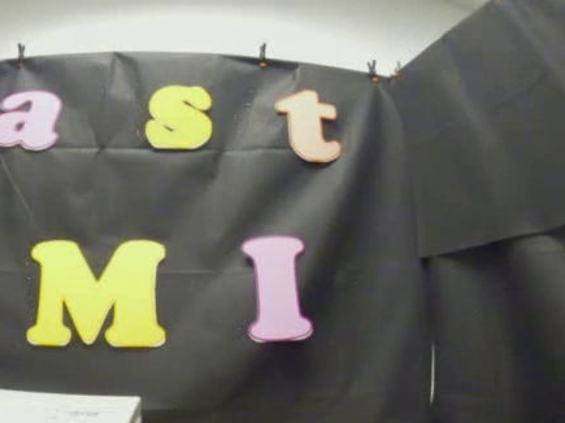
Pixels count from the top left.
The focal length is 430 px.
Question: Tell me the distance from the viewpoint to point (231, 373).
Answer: About 93.7cm.

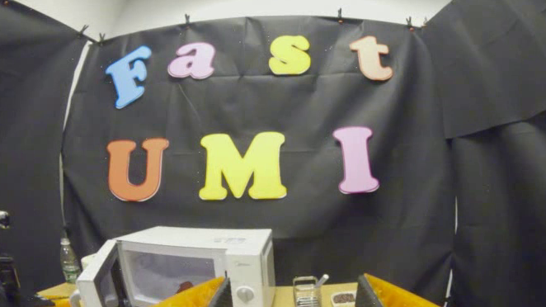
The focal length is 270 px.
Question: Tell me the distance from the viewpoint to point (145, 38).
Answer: About 124.1cm.

